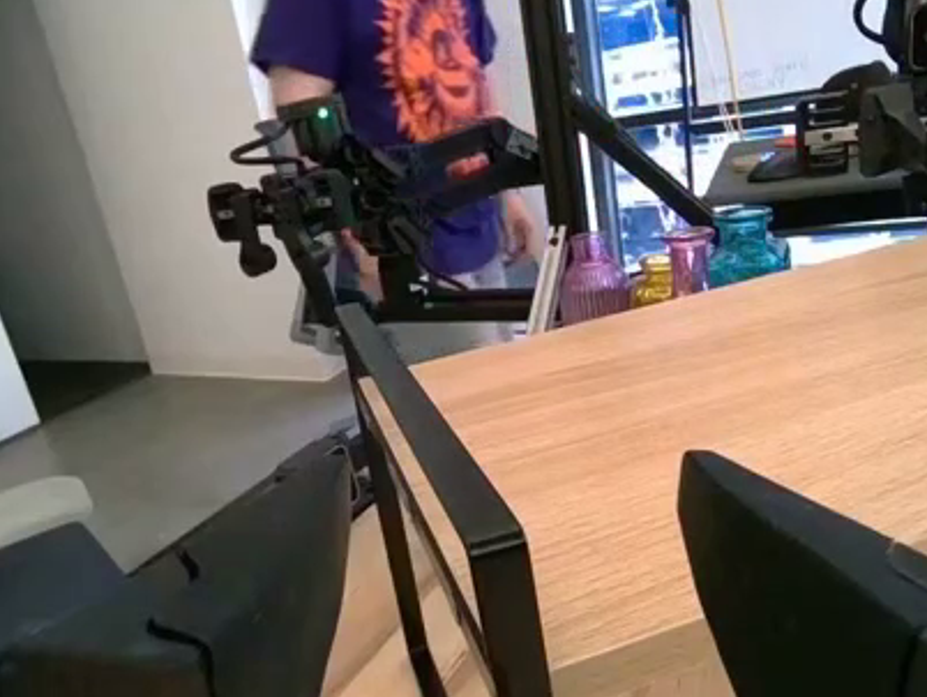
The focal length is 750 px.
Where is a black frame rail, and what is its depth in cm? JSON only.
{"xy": [508, 645], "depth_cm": 13.7}
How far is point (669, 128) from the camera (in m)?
3.42
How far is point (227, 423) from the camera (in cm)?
309.3
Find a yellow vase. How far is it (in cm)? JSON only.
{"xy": [656, 275], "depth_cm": 60.1}
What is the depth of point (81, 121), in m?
3.26
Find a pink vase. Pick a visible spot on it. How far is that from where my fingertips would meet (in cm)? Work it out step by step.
Where the fingertips would meet: at (520, 483), depth ≈ 10.9 cm
Pink vase: at (596, 282), depth ≈ 63.6 cm
Forward = object depth - fingertip depth = 63.6 - 10.9 = 52.7 cm
Right of the fingertips ≈ 11.5 cm
Down from the fingertips ≈ -8.0 cm
Total distance = sqrt(forward^2 + right^2 + down^2) = sqrt(52.7^2 + 11.5^2 + (-8.0)^2) = 54.5 cm
